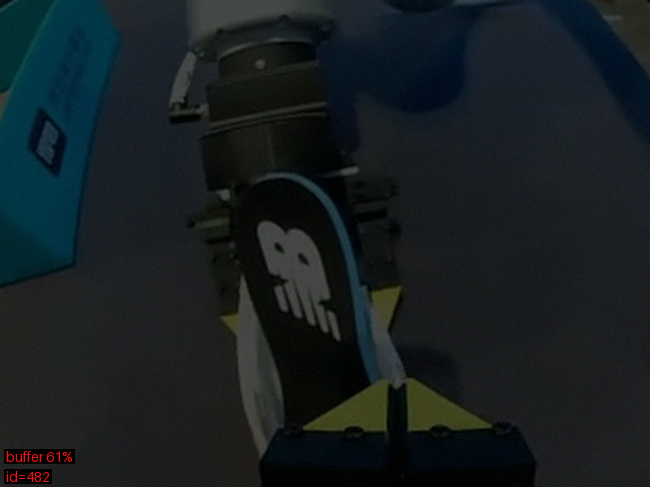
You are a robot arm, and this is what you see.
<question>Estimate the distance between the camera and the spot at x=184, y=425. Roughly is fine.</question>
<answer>roughly 315 millimetres</answer>
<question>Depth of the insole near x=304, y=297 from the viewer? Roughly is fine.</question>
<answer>roughly 209 millimetres</answer>
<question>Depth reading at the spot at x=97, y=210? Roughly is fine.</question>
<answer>roughly 420 millimetres</answer>
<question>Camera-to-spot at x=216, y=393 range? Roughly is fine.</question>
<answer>roughly 321 millimetres</answer>
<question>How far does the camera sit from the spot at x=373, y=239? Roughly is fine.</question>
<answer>roughly 277 millimetres</answer>
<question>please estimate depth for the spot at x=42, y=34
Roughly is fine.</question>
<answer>roughly 369 millimetres</answer>
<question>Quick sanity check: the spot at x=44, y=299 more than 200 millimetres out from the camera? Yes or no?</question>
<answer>yes</answer>
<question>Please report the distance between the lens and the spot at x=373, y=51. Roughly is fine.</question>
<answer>roughly 442 millimetres</answer>
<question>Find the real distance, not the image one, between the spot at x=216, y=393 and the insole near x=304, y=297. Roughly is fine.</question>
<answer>roughly 162 millimetres</answer>
